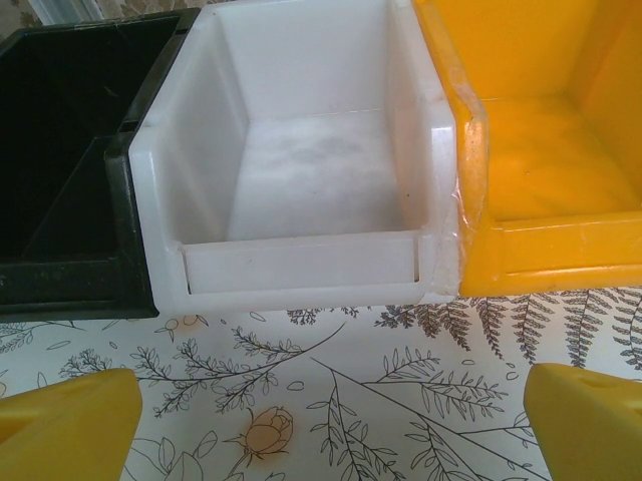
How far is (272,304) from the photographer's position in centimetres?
15.6

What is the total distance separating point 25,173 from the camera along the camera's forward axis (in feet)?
0.772

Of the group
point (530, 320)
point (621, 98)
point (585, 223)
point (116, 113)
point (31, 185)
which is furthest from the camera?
point (116, 113)

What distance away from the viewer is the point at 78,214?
24.4cm

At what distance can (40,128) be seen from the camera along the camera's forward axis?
247mm

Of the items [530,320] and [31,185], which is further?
[31,185]

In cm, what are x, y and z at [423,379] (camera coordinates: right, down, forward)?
(4.0, 5.6, 15.8)

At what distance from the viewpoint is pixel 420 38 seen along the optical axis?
17.7 centimetres

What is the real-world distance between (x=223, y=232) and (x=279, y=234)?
0.102 ft

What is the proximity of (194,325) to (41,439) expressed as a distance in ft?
0.404

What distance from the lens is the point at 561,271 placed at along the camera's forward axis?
0.503 ft

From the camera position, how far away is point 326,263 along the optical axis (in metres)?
0.146

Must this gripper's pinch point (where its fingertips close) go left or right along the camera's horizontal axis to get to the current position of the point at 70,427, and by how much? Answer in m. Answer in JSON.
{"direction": "left", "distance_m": 0.048}

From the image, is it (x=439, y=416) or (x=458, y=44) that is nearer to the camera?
(x=439, y=416)

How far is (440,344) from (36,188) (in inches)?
10.02

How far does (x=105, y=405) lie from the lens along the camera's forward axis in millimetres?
82

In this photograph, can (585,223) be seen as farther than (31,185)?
No

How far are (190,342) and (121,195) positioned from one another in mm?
74

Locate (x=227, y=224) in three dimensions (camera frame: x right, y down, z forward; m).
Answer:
(-0.055, -0.009, 0.223)

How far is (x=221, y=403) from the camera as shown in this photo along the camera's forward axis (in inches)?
6.35

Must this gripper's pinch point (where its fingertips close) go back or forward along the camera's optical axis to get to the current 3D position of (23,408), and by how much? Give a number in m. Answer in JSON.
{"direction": "back", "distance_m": 0.022}

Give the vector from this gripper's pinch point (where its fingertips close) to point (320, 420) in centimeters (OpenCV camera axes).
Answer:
(-0.3, 3.6, 5.9)

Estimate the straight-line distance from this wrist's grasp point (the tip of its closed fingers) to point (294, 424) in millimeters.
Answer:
71

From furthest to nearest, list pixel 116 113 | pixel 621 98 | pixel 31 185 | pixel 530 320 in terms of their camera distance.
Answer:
pixel 116 113 > pixel 31 185 > pixel 621 98 > pixel 530 320

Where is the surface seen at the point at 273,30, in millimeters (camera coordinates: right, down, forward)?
(-31, -128, 235)

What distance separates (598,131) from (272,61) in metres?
0.205

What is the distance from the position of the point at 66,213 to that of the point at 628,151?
1.088 ft
